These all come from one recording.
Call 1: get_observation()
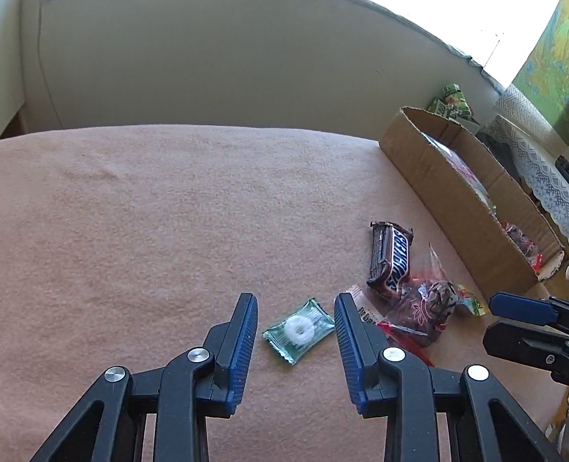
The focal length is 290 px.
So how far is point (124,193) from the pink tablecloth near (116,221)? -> 1.1 inches.
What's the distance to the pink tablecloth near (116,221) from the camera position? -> 6.8 inches.
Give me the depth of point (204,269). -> 6.8 inches.
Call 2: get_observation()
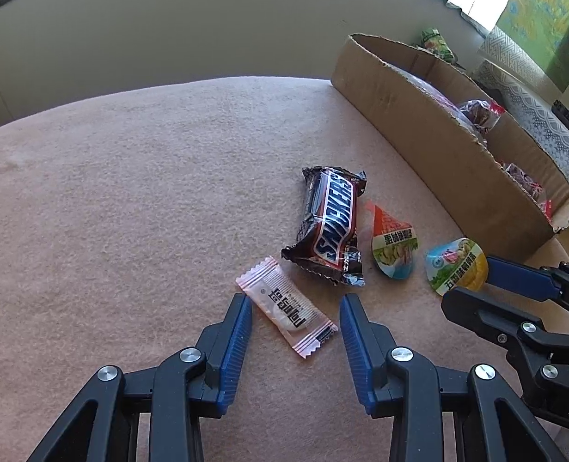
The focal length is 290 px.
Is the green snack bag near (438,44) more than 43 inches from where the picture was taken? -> No.
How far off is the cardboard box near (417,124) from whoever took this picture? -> 7.5 inches.
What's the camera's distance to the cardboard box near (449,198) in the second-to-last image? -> 10.0 inches.
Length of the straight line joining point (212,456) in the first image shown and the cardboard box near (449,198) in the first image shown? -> 11.5 inches.
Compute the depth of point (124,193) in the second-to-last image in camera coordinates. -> 7.5 inches.
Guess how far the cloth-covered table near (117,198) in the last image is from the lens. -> 5.7 inches.
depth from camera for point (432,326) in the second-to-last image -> 6.0 inches.
